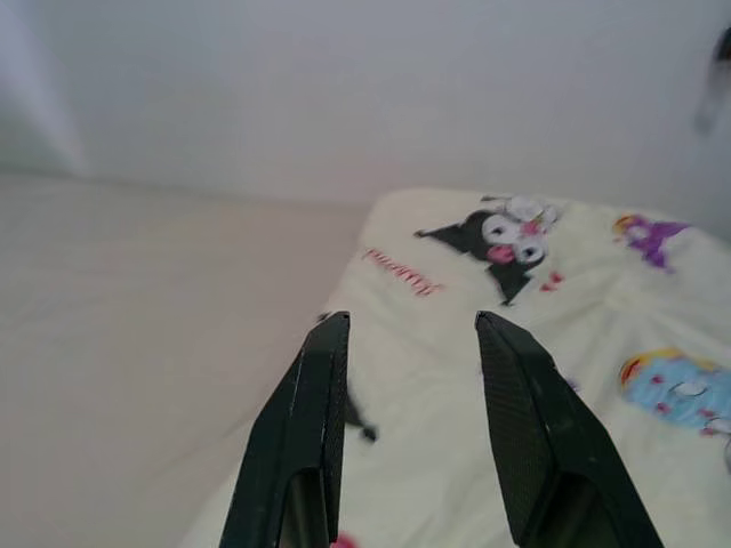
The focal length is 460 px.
Q1. Is it the case that the surface at (x=240, y=515) is closer to the camera than the surface at (x=3, y=63)?
A1. yes

Q2. Quick one: the surface at (x=544, y=458) nearer the lens than the surface at (x=422, y=150)?
A2. yes

Q3. I'm trying to tell which is farther from the camera, the surface at (x=402, y=292) or the surface at (x=292, y=31).
A3. surface at (x=292, y=31)

